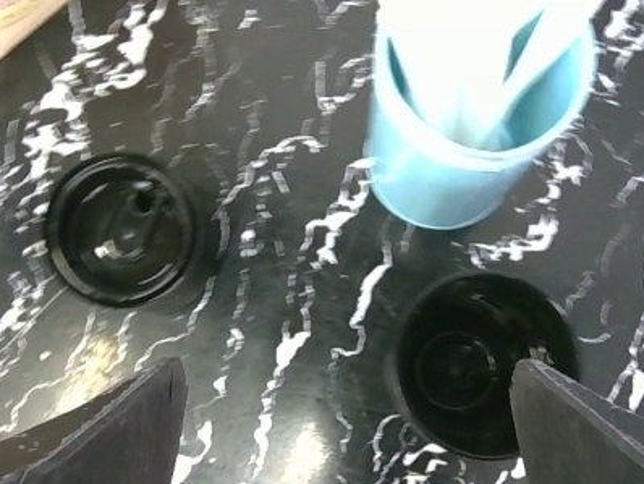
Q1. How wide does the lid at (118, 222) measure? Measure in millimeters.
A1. about 83 millimeters

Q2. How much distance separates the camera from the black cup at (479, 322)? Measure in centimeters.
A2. about 37 centimeters

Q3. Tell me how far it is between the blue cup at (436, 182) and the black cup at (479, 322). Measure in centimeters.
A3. about 9 centimeters

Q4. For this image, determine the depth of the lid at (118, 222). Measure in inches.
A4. about 15 inches

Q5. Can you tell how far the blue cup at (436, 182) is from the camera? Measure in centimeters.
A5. about 35 centimeters

